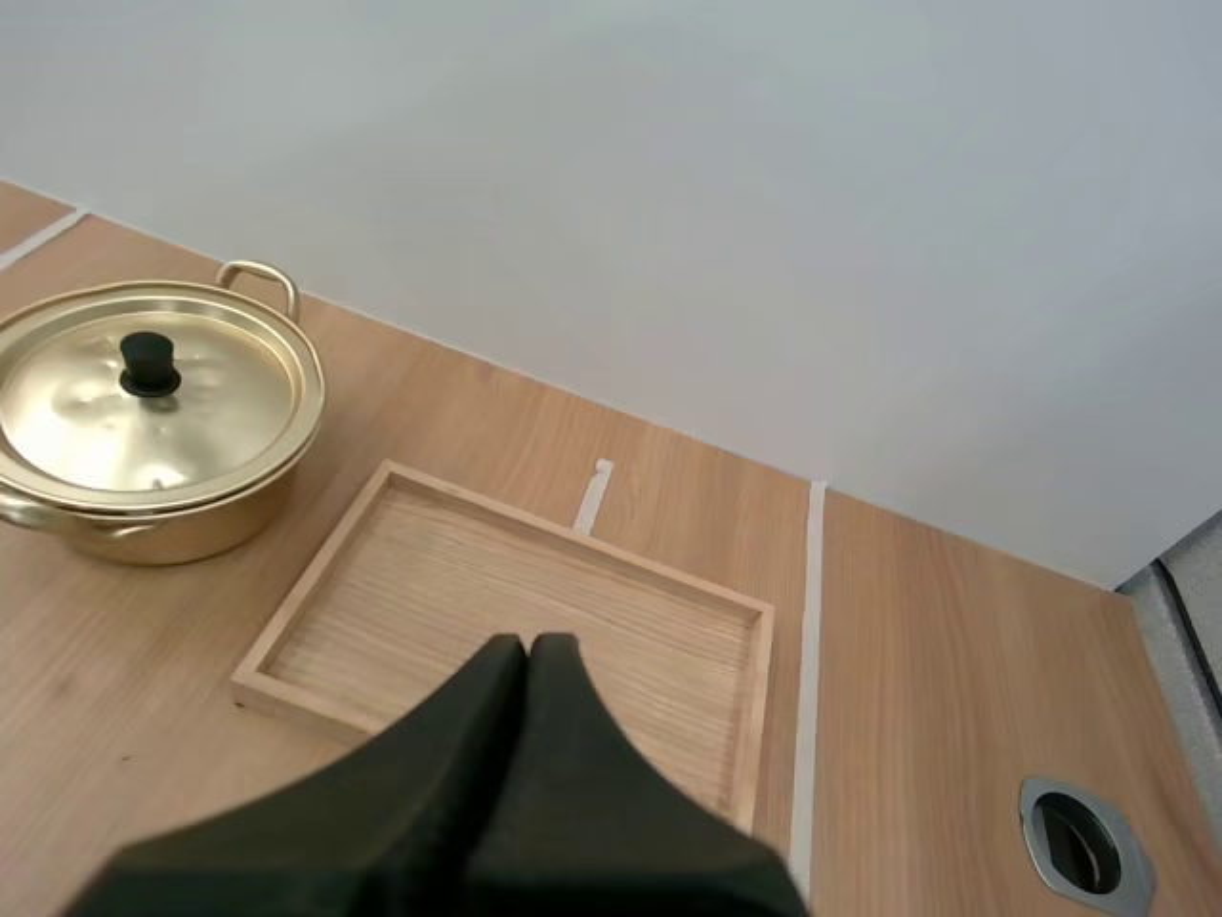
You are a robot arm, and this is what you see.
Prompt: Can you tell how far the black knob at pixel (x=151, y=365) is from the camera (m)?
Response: ~0.367m

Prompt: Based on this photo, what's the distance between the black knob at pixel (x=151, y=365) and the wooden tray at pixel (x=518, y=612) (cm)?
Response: ~23.0cm

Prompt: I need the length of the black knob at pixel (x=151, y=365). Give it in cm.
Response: ~3.3cm

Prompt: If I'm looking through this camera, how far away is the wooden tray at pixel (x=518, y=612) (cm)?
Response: ~43.2cm

